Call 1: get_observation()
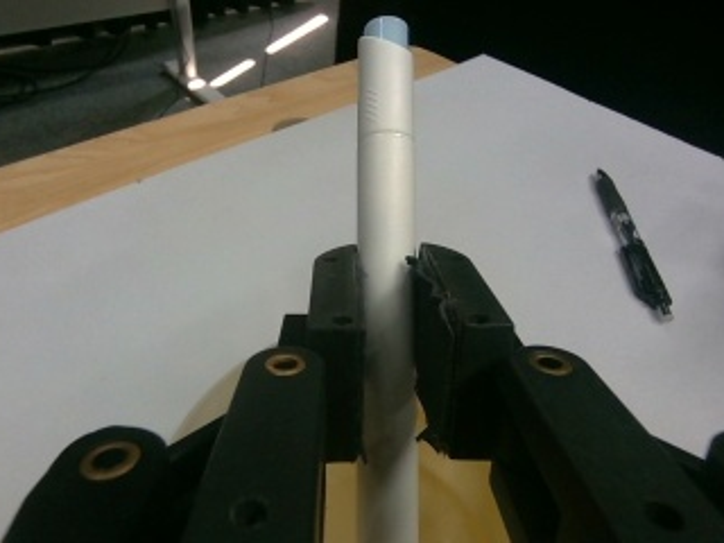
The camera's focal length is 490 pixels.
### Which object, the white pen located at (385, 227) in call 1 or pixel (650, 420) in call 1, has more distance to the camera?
pixel (650, 420) in call 1

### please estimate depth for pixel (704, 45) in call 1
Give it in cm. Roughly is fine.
73

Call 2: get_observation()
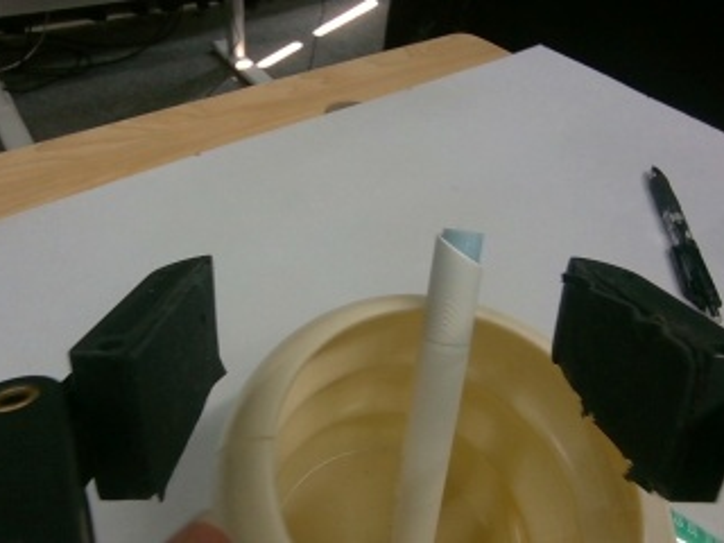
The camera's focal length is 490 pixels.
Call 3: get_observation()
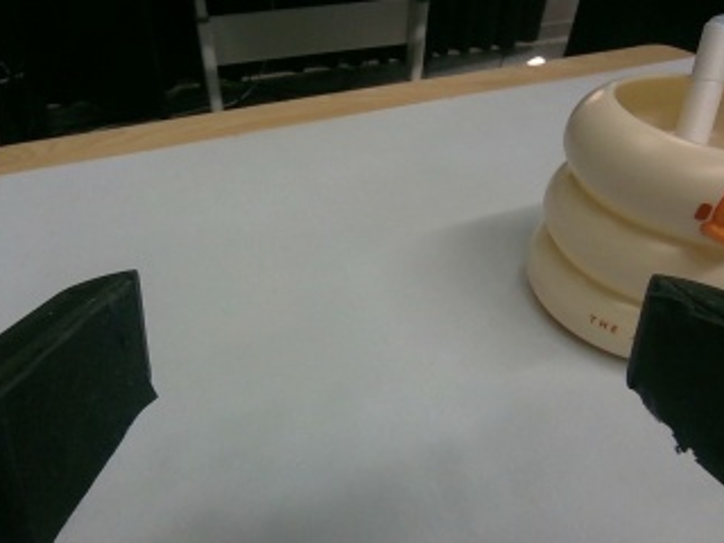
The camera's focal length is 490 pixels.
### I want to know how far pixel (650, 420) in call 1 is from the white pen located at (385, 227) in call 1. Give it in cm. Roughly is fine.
21

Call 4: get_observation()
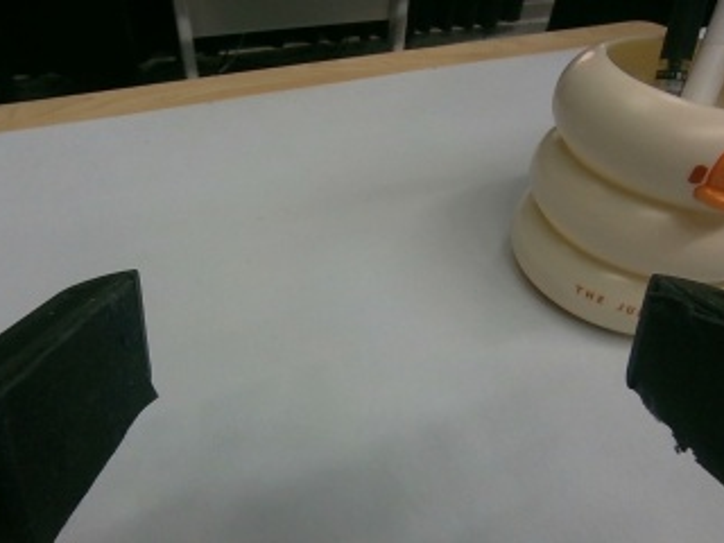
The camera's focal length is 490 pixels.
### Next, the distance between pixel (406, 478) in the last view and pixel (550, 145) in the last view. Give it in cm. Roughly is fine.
15

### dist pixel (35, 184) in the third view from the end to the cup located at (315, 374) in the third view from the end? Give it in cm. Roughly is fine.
29

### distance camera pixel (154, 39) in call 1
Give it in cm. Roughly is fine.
192

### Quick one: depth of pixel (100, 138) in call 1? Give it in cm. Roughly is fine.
37

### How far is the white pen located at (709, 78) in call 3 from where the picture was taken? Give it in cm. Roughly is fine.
21

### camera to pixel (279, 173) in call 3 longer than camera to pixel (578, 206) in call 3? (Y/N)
Y.

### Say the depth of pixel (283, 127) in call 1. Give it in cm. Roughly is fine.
42

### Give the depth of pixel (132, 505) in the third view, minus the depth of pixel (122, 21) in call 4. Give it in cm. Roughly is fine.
-121

